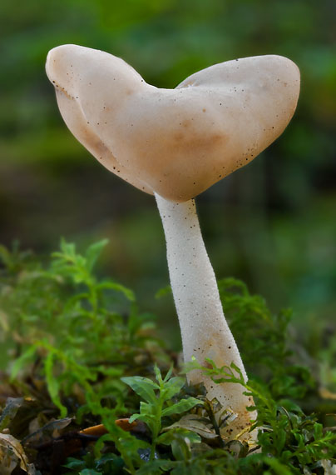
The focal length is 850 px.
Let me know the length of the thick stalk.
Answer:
Lengthwise, the thick stalk comes in at around 1.6 inches.
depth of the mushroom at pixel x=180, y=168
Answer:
The estimated depth of the mushroom at pixel x=180, y=168 from the camera is 4.9 inches.
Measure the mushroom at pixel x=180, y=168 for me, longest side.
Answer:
Physically, the mushroom at pixel x=180, y=168 is about 2.4 inches in length.
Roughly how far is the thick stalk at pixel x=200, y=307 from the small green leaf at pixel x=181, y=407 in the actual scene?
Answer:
A string stretched from the thick stalk at pixel x=200, y=307 to the small green leaf at pixel x=181, y=407 would measure 0.7 inches.
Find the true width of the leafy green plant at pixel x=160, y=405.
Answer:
The real width of the leafy green plant at pixel x=160, y=405 is roughly 0.5 inches.
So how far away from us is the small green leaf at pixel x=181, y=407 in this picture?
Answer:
The distance from the camera to the small green leaf at pixel x=181, y=407 comes out to 5.1 inches.
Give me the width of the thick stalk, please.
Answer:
The thick stalk is approximately 0.3 inches in width.
